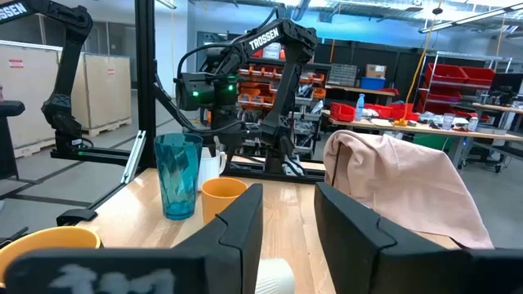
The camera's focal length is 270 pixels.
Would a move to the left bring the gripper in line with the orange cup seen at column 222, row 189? Yes.
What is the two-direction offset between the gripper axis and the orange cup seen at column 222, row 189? 8.3 centimeters to the left; 18.0 centimeters down.
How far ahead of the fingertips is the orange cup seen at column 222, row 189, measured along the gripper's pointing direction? 32.2 centimeters.
